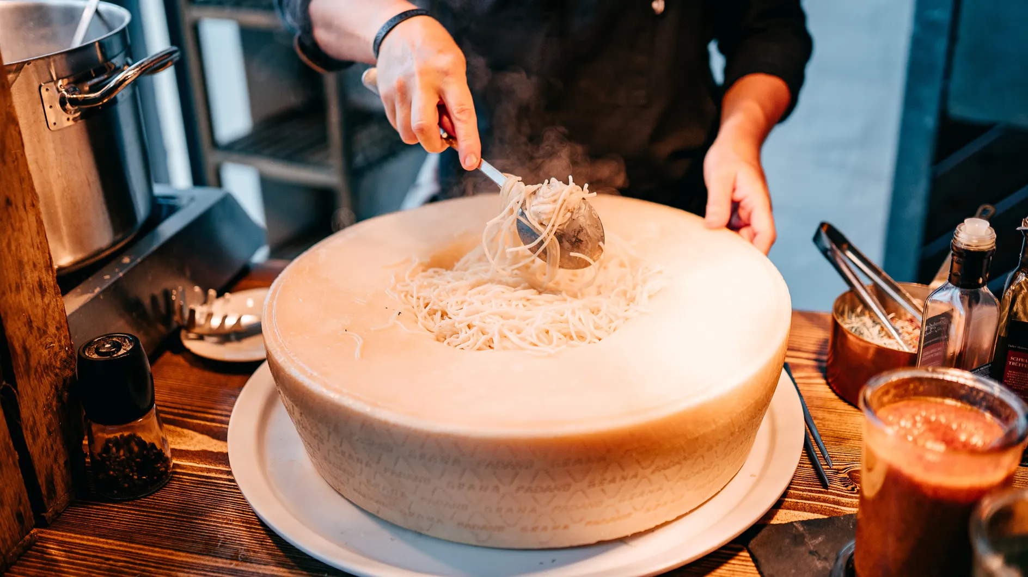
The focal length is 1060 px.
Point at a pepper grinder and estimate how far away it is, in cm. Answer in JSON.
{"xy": [121, 418], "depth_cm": 88.5}
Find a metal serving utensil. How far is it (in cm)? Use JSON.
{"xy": [567, 232], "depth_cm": 100.9}
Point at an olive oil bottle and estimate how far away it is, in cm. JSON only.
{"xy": [962, 305], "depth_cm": 88.9}
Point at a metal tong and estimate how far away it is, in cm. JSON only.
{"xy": [872, 270], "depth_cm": 104.1}
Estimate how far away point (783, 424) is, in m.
0.961
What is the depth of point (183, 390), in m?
1.050
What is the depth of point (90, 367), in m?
0.868
